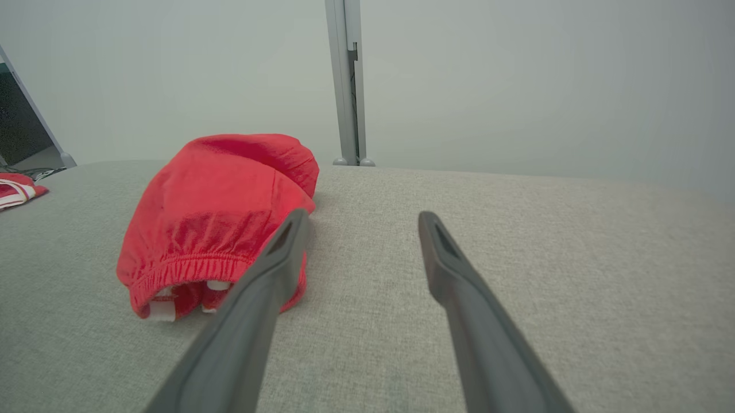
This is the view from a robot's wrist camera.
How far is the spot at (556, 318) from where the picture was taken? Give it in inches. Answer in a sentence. Along the camera's viewing axis, the spot at (556, 318) is 7.3in out.
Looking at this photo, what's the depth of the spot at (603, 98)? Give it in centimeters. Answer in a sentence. The depth of the spot at (603, 98) is 51.4cm.
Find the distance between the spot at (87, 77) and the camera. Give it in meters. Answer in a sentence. In camera coordinates, the spot at (87, 77) has a depth of 0.729m.
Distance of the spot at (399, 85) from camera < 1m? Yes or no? yes
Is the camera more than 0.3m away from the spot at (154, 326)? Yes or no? no
